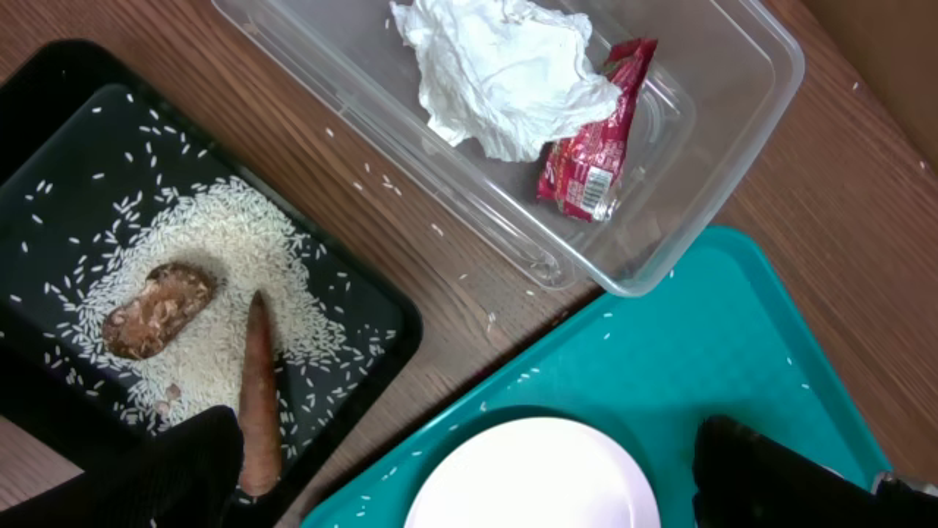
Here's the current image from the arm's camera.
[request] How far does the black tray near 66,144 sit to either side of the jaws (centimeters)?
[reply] Something like 25.1 centimeters to the left.
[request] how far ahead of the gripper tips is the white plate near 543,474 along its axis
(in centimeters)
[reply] Estimated 16.9 centimeters.
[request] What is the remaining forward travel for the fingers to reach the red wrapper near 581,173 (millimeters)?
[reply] Looks like 258 millimeters.
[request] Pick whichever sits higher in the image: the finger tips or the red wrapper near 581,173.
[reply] The red wrapper near 581,173 is higher in the image.
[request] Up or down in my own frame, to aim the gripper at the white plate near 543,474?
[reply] You'd move down.
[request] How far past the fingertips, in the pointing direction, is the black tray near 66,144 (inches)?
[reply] 8.8 inches forward.
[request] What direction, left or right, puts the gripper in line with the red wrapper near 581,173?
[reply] Right, no doubt.
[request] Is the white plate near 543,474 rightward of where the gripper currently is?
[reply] yes
